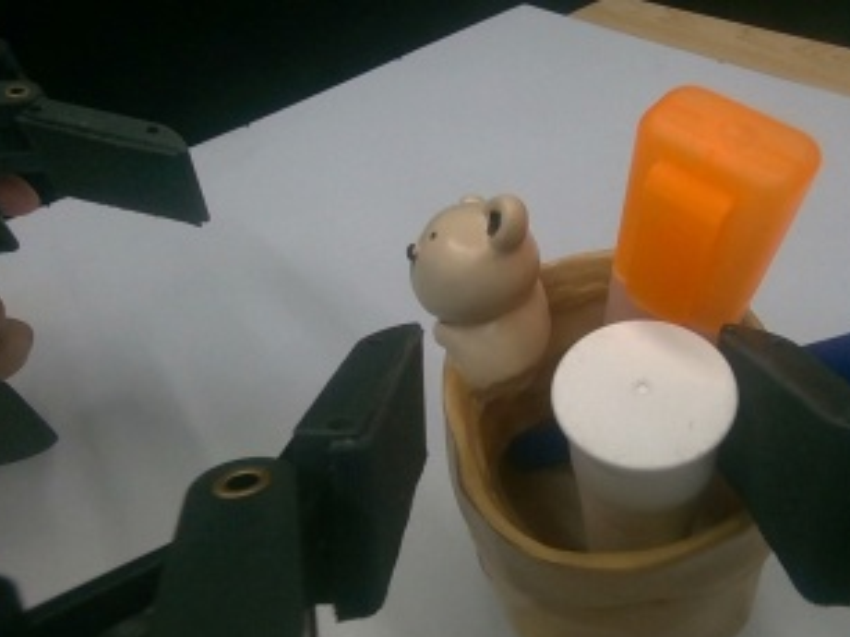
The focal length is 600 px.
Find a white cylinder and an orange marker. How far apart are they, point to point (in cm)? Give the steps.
White cylinder: at (643, 380), depth ≈ 7.9 cm
Orange marker: at (721, 164), depth ≈ 8.7 cm
Difference in the image plane ≈ 3.3 cm
Depth difference = 8.7 - 7.9 = 0.8 cm
Distance = √(difference in the image plane² + depth difference²) = √(3.3² + 0.8²) = 3.4 cm
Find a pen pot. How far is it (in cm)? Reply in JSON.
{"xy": [649, 605], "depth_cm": 9.3}
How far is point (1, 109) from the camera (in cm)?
14.3
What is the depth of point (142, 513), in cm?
20.4
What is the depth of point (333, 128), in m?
0.390
